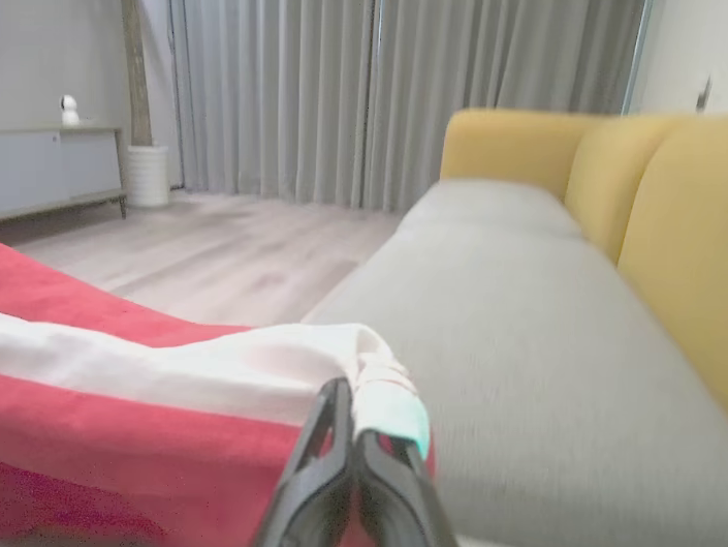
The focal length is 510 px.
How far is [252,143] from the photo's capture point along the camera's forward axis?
380.8cm

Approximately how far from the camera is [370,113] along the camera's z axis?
355.4 centimetres

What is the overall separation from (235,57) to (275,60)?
286 millimetres

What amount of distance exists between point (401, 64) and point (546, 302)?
9.667ft

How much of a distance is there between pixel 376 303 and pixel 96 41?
304.4cm

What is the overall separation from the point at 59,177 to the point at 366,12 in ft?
6.849

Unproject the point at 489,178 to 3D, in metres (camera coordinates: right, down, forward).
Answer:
(0.614, -0.455, 2.606)

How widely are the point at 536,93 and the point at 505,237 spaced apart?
7.644 ft

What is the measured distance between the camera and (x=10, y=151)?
2.163m

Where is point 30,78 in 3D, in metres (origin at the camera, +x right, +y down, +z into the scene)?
(-1.668, -0.971, 2.629)

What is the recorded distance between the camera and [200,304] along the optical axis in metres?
1.712

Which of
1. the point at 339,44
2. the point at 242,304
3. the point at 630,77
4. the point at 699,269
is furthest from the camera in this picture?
the point at 339,44

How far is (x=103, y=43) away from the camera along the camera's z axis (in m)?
3.092

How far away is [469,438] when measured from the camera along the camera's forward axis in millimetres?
466

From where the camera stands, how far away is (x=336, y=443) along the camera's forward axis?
0.269ft

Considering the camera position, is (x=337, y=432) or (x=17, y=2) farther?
(x=17, y=2)

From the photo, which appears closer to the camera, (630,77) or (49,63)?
(49,63)

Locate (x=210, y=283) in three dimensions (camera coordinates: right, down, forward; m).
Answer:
(-0.579, 0.041, 1.914)

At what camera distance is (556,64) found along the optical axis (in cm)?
322.6

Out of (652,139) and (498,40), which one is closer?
(652,139)

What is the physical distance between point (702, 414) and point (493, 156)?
219.2cm

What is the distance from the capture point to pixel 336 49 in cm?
350.8

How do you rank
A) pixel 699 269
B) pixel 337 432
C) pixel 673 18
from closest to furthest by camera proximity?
pixel 337 432, pixel 699 269, pixel 673 18
